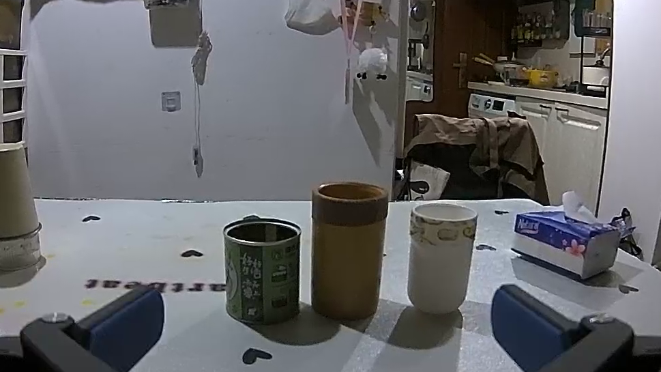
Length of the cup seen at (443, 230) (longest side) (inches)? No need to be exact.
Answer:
Roughly 4 inches at its longest.
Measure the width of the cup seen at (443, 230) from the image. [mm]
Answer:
Around 58 millimeters, I'd say.
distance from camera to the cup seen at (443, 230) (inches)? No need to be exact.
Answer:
The depth is 18 inches.
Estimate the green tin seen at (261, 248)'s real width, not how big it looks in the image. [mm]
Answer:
Somewhere near 67 millimeters.
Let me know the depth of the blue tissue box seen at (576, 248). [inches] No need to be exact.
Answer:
Around 21 inches.
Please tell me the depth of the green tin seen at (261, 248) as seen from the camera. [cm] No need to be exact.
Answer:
It's about 43 centimeters away.
